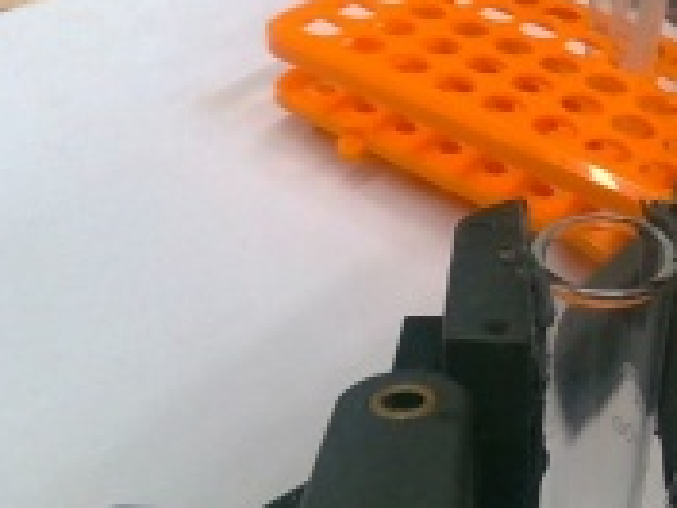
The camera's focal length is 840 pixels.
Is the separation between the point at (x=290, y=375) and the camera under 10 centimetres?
No
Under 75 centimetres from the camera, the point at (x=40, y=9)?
Yes
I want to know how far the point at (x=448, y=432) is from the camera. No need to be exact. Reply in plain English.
I'd estimate 7 centimetres.
